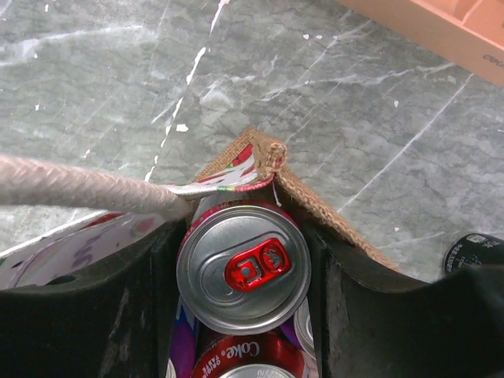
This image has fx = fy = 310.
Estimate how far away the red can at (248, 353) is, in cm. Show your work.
Physical size ≈ 5.2 cm
Opposite edges: (201, 353), (301, 353)
Size in pixels = 301 - 201 = 100 px
Distance = focal length · physical size / size in pixels = 310 · 5.2 / 100 = 16.1 cm
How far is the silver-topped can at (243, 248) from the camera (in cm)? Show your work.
Physical size ≈ 5.0 cm
Opposite edges: (243, 200), (243, 334)
Size in pixels = 334 - 200 = 134 px
Distance = focal length · physical size / size in pixels = 310 · 5.0 / 134 = 11.6 cm
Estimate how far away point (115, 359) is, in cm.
7.4
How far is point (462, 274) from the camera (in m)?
0.04
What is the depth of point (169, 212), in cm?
10.4
